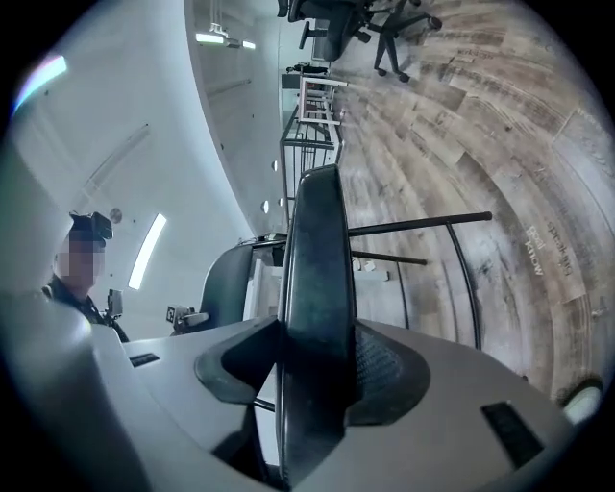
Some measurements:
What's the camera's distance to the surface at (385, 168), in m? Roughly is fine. 0.87m
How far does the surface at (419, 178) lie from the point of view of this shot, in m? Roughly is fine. 0.57m
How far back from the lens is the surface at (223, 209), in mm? 3428mm
